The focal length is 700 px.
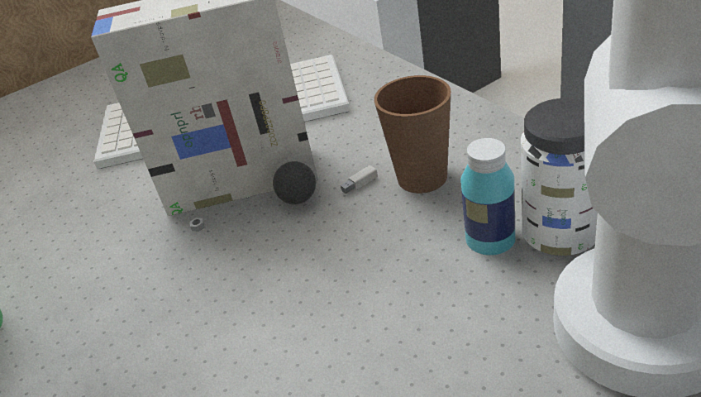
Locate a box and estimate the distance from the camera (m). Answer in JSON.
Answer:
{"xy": [204, 95], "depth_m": 0.641}

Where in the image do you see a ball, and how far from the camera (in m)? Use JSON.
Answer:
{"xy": [294, 183], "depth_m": 0.667}

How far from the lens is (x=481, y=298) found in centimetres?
56.1

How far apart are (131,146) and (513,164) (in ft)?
1.420

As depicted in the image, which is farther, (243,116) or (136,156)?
(136,156)

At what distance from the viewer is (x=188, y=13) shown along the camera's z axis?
0.594m

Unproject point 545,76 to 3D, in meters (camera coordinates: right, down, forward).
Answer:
(0.597, -0.374, 2.132)

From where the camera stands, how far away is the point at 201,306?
0.606 m

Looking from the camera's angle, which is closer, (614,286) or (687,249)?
(687,249)

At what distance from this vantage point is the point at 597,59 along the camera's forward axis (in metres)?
0.426

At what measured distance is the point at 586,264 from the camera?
1.720 ft

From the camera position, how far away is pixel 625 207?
1.256ft

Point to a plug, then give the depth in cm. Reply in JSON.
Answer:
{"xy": [360, 179], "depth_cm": 69.3}

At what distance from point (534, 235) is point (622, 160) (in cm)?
21.9

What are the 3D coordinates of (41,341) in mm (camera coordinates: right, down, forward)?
(-268, 124, 604)

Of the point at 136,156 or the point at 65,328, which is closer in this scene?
the point at 65,328

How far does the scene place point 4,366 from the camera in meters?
0.588

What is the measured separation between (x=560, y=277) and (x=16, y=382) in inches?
17.49

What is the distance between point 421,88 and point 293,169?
146 millimetres

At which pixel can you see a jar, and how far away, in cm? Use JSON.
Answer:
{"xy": [555, 179], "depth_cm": 52.8}

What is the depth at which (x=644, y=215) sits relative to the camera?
1.257 feet
